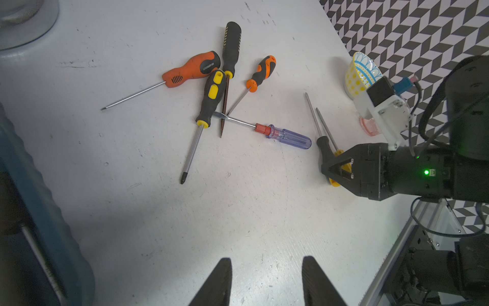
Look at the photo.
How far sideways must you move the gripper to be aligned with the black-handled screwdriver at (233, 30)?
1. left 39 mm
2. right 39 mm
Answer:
1.
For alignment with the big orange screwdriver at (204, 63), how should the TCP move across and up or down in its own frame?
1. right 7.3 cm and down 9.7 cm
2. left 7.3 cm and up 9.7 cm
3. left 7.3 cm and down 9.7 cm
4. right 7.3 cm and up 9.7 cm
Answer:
2.
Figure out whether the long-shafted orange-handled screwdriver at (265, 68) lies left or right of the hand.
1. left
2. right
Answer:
2.
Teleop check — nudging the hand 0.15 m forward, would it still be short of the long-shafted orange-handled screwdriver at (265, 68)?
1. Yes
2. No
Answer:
1.
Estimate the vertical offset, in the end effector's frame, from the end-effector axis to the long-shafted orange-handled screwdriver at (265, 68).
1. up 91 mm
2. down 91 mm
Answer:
1.
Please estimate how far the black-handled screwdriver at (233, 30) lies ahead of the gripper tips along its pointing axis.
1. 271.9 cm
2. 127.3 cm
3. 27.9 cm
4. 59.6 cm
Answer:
3.
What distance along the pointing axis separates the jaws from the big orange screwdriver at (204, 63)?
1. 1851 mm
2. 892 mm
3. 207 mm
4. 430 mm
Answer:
3.
